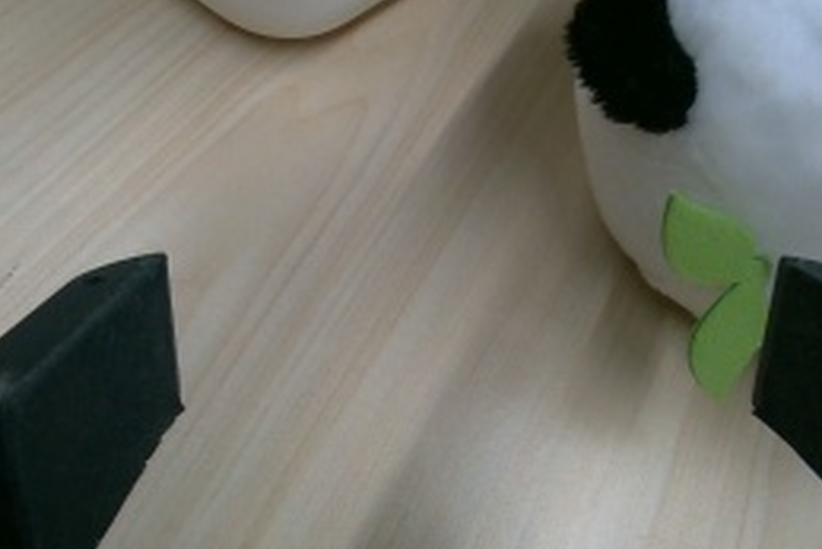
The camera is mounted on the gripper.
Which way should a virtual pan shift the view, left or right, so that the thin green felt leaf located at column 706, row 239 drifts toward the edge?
left
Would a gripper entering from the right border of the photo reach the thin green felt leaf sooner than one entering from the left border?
yes
